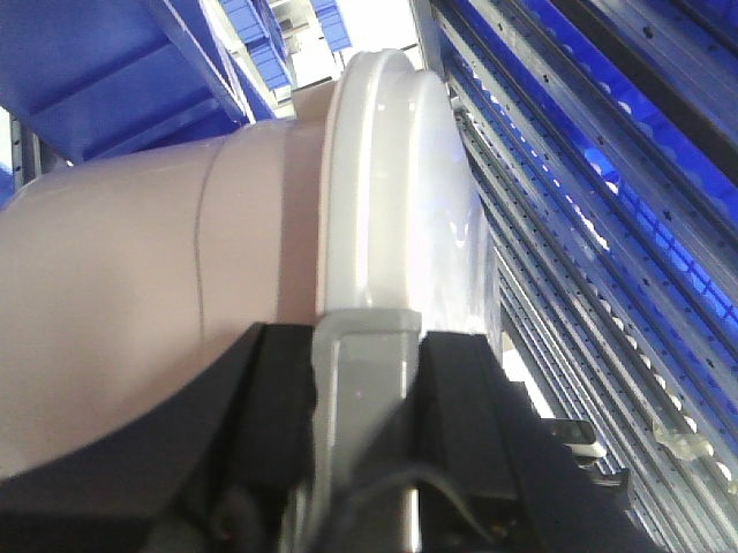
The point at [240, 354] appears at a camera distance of 10.1 cm.
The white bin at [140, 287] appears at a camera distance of 16.4 cm.
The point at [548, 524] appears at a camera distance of 6.5 cm.
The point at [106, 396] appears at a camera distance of 15.9 cm.
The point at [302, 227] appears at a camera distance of 15.0 cm.
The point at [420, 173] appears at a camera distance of 13.1 cm.
